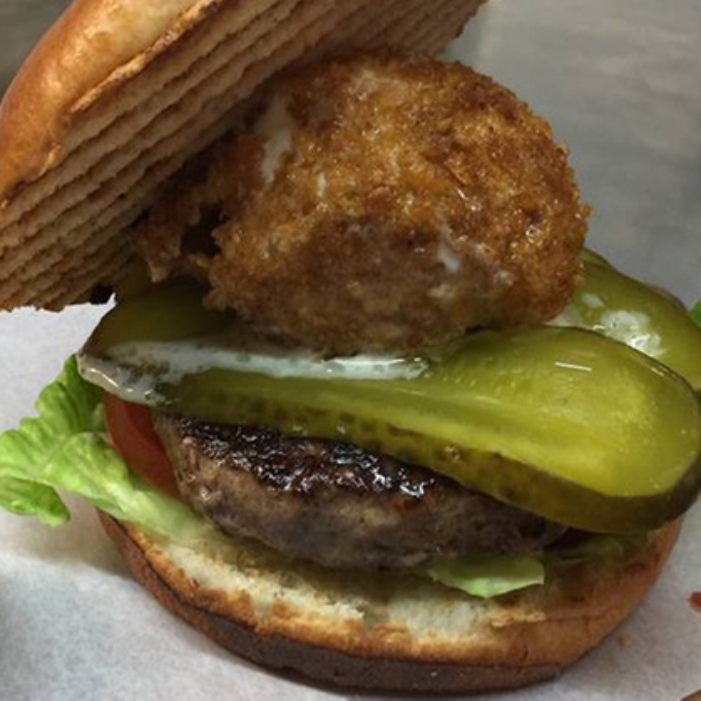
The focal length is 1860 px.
> Quick one: depth of the tomato slice at 139,444 (m)?
roughly 0.356 m
> Estimate the actual length of the breaded fried ball at 378,209. In m, please.
roughly 0.077 m
> Please report the distance between the lens and the grilled burger patty at 338,499. In m, please.
roughly 0.324 m
> What's the 3D distance the green pickle at 472,399 to the tomato slice at 139,444 (m)?
roughly 0.068 m
